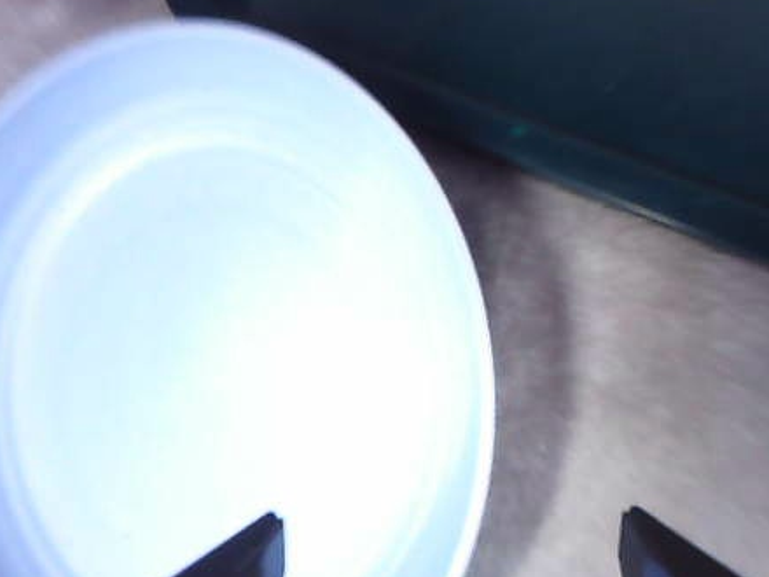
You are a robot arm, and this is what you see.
What lateral correction lines the TCP up with the black tray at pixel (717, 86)? Use a full sentence.
Compared with the fingertips, the black tray sits off to the side by 60 millimetres to the right.
I'm trying to aim at the plate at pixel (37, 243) — tell me the sideways and up/down shift. Use a full sentence.
The gripper is lined up with the plate once it moves 131 millimetres to the left and 12 millimetres up.
In the gripper's own frame, what's the up/down move from the current aim to the black tray? Use a full sentence.
Viewed through the wrist-mounted camera, the black tray is displaced vertically from the gripper's boresight by 62 millimetres up.
